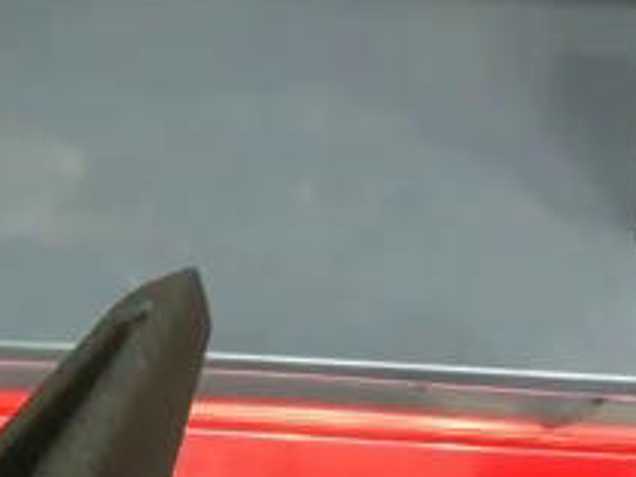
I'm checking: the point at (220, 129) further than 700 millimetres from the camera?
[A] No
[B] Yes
A
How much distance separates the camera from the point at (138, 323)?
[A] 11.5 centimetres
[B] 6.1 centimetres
A
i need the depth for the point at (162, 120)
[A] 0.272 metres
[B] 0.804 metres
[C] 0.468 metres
A
